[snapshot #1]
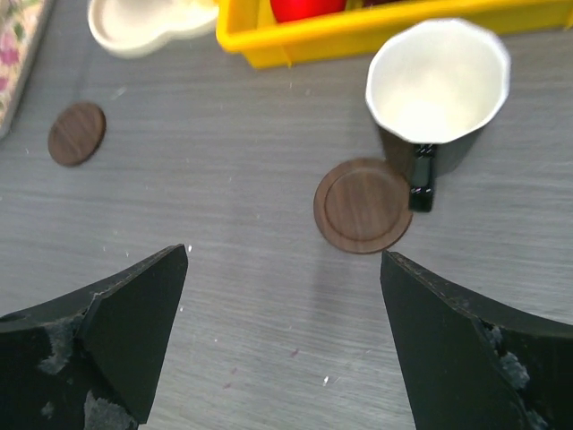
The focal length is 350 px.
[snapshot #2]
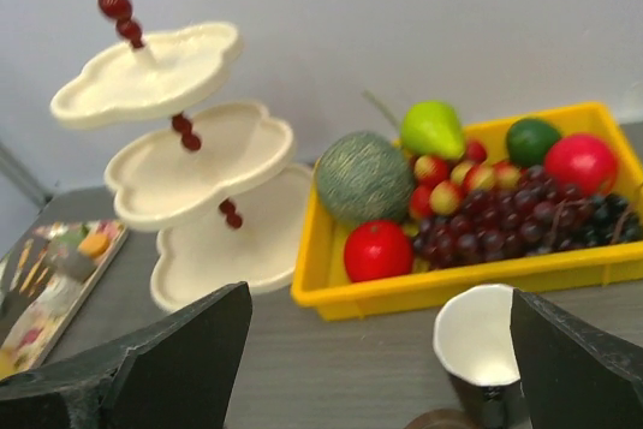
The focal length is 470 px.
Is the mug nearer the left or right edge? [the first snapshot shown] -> Right
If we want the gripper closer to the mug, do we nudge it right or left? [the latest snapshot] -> Right
